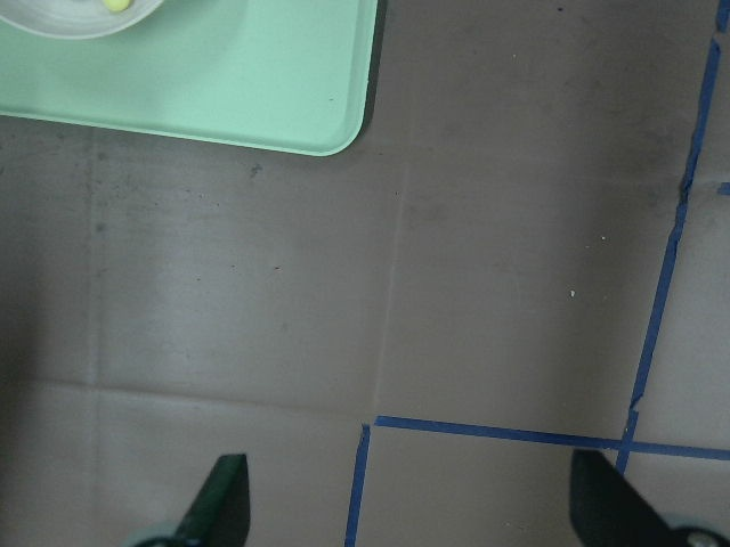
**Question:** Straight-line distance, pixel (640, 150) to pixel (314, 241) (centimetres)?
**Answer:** ~27.4 cm

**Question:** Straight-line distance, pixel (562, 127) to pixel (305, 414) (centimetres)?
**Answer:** ~32.4 cm

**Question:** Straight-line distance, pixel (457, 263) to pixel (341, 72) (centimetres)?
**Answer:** ~18.0 cm

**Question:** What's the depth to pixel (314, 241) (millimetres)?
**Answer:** ~439 mm

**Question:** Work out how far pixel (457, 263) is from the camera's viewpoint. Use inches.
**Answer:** ~17.5 in

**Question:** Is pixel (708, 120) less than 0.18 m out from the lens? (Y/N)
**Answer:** N

